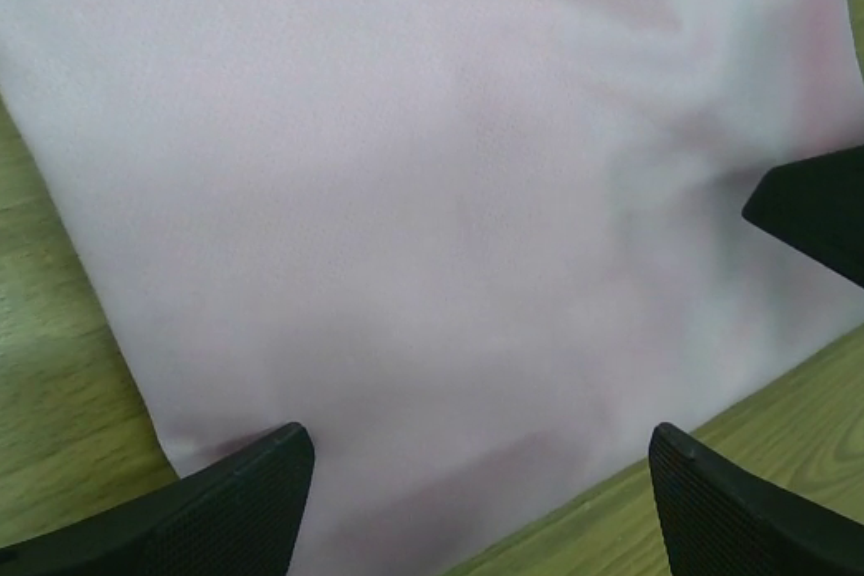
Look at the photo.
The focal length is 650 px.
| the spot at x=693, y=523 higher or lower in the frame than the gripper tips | lower |
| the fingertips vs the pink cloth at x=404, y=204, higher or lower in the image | lower |
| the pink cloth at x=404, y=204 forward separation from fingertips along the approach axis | 4.7 centimetres |
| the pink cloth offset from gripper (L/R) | 1.7 centimetres to the left |
